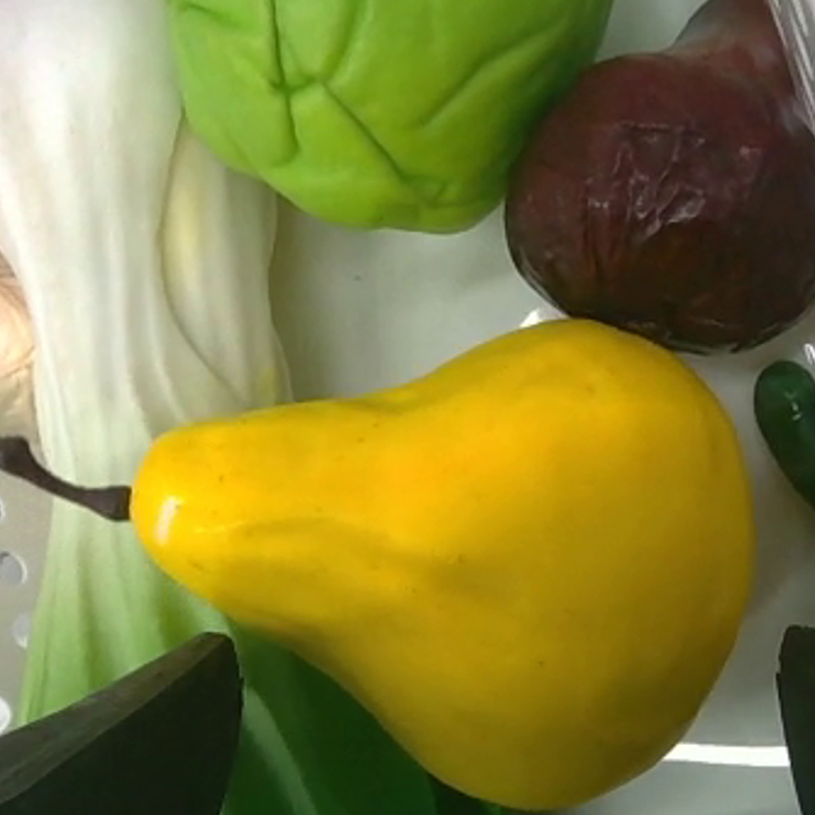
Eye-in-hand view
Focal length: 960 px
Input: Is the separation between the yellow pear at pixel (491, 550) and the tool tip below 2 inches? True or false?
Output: True
